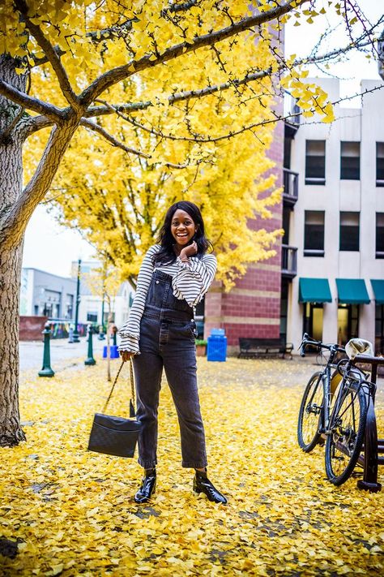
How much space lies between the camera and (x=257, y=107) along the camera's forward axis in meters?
8.78

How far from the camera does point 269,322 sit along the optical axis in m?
19.7

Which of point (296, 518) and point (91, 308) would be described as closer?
point (296, 518)

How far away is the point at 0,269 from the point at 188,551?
3105mm

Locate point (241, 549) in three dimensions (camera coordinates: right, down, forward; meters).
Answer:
(0.30, 1.56, 2.72)

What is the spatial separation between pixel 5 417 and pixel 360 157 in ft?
68.6

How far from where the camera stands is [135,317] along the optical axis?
11.1ft

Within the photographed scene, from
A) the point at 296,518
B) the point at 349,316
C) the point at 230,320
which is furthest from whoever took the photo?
the point at 349,316

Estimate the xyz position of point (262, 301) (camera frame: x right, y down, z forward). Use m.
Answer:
(3.04, 0.56, 19.52)

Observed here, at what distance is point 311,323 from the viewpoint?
72.5 ft

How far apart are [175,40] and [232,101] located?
1507 mm

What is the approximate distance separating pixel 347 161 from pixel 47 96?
54.2 ft

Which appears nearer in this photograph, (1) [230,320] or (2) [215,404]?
(2) [215,404]

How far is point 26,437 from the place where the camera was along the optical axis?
193 inches

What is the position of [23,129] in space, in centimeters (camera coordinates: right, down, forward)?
(-167, -158, 452)

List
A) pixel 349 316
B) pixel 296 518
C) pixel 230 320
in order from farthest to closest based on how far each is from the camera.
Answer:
pixel 349 316, pixel 230 320, pixel 296 518

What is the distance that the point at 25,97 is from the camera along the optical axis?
11.1ft

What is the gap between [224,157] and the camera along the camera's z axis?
32.9 feet

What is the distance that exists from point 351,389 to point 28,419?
4.04 m

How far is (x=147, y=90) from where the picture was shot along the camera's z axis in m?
7.62

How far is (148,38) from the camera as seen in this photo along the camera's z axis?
3279 millimetres

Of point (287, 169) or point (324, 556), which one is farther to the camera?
point (287, 169)
